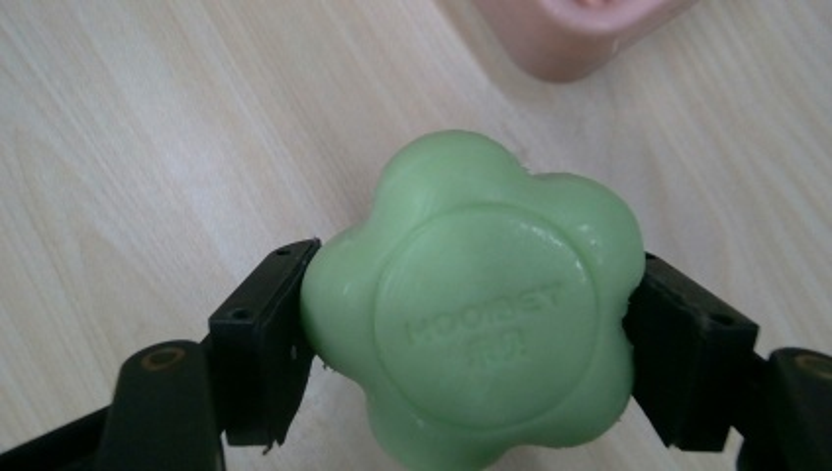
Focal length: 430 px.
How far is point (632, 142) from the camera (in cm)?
15.5
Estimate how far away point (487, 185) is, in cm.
7.0
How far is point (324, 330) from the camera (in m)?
0.076
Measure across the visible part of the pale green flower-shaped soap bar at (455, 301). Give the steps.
Physical size ≈ 5.8 cm
Edge pixels: (302, 288), (621, 316)
Apparent size = √((621 − 302)² + (316 − 288)²) = 320 px
